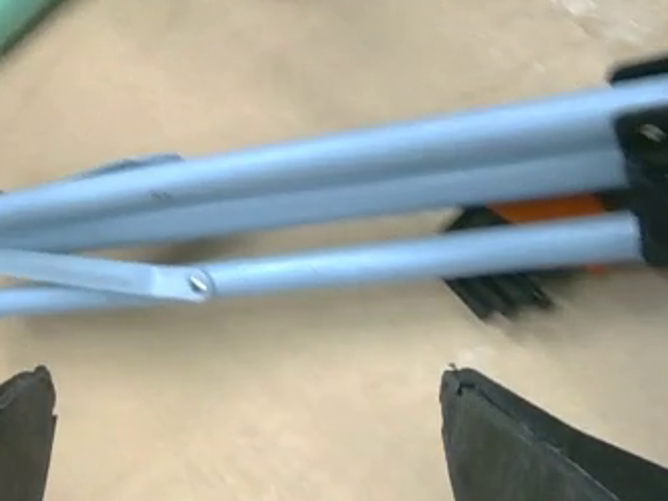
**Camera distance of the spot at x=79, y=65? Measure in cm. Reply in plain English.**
Measured from the camera, the spot at x=79, y=65 is 43.7cm away.

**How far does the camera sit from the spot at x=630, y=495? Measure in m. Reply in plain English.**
In camera coordinates, the spot at x=630, y=495 has a depth of 0.088m.

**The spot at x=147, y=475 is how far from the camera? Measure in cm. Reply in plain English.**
The depth of the spot at x=147, y=475 is 34.7cm.

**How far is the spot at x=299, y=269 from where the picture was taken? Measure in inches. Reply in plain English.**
Measured from the camera, the spot at x=299, y=269 is 11.4in away.

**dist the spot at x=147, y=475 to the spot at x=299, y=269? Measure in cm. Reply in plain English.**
distance from the spot at x=147, y=475 to the spot at x=299, y=269 is roughly 11.8cm

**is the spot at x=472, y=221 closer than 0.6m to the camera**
Yes

